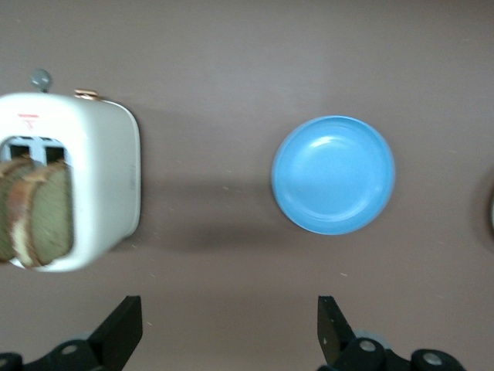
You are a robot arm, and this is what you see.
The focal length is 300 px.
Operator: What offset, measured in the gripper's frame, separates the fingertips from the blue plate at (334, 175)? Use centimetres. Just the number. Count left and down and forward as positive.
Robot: (-15.5, -5.5, 35.3)
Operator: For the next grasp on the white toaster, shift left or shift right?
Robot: left
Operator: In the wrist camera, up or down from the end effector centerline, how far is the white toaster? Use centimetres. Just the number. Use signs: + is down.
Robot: -5.7
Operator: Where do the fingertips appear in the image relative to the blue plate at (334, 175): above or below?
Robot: below
